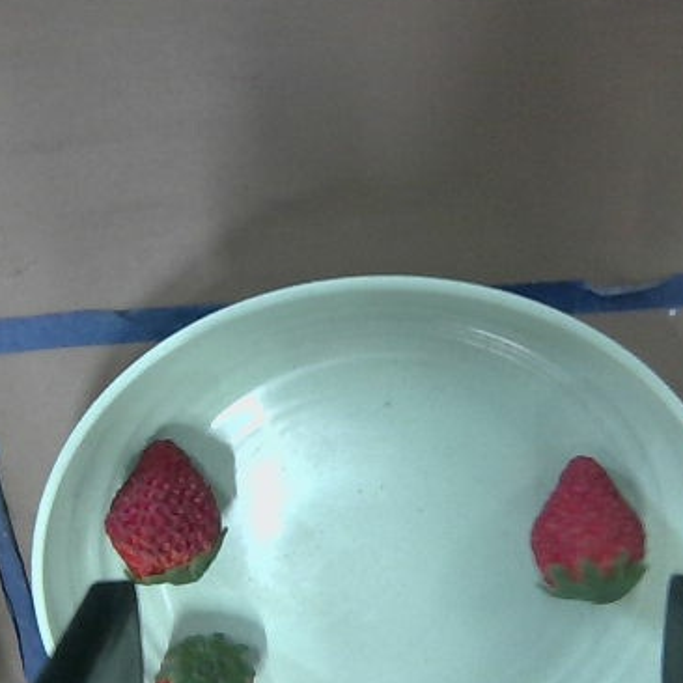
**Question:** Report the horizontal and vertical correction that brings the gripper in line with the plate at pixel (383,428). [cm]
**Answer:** 0.1 centimeters to the left, 1.0 centimeters up

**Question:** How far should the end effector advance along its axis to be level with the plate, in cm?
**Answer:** 8.4 centimeters

